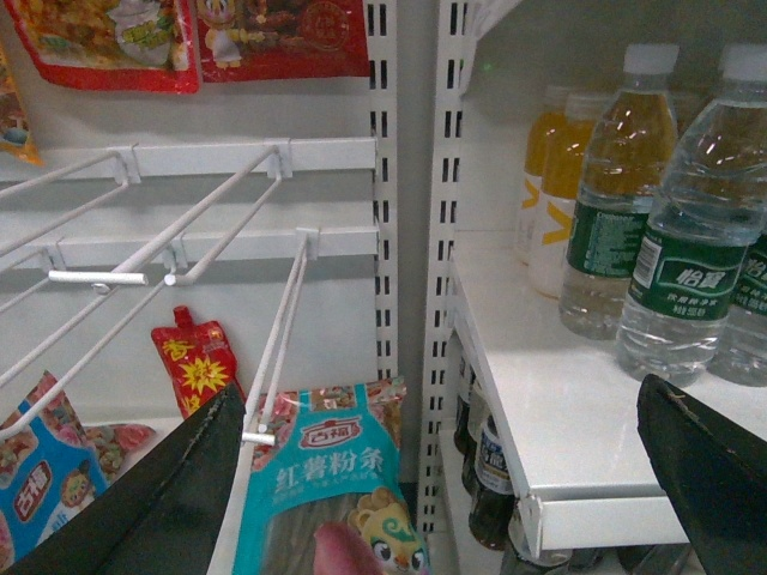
Is the white shelf board at (x=563, y=400) on the gripper's right or left side?

Right

Figure out if the end effector must move up or down in its own image frame to point at the teal snack bag at (x=52, y=476).

Down

What's the forward offset of the teal snack bag at (x=52, y=476) from the fingertips along the tool axis? No need to be exact.

About 19 cm

How far does the TCP still need to travel forward to reach the level of the white label at (x=555, y=210)? No need to be exact.

About 34 cm

Depth to the white shelf board at (x=563, y=400), please. No need to be exact.

About 35 cm

Which way to the white label at (x=555, y=210) from the tool tip, left or right?

Right

